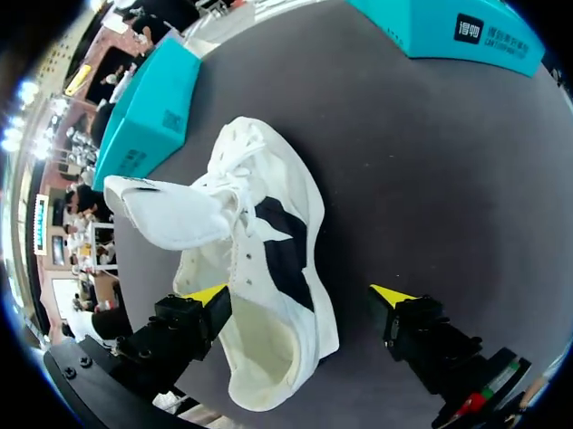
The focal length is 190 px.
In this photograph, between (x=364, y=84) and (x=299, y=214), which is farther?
(x=364, y=84)

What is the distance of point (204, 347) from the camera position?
65 mm

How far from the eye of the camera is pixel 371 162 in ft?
0.585

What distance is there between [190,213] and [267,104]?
0.218m

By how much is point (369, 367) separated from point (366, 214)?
0.180m

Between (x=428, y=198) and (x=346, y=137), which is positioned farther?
(x=346, y=137)

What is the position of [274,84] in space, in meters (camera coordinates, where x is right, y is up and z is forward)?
(-0.022, 0.198, 0.242)

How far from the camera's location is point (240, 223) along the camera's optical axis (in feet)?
0.402

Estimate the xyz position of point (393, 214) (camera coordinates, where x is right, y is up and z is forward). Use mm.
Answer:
(103, 1, 165)

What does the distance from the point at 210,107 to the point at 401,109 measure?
0.315 metres

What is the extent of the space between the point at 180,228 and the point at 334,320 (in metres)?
0.163

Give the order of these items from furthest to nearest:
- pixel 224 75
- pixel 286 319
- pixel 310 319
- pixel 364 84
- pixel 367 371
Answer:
1. pixel 224 75
2. pixel 364 84
3. pixel 367 371
4. pixel 310 319
5. pixel 286 319

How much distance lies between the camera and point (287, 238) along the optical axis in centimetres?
14.6

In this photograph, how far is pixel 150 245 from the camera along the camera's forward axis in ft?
1.166

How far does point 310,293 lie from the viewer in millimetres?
147

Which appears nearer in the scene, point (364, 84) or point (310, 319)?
point (310, 319)

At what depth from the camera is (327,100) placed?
0.204 meters

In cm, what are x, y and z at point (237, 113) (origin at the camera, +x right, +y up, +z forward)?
(-8.0, 15.9, 26.6)

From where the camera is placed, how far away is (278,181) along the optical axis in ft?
0.528

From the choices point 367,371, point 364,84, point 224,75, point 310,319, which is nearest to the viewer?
point 310,319

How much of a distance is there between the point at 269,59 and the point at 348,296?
38.1 cm

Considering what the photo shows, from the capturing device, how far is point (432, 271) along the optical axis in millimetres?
141

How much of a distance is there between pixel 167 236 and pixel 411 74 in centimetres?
29.9
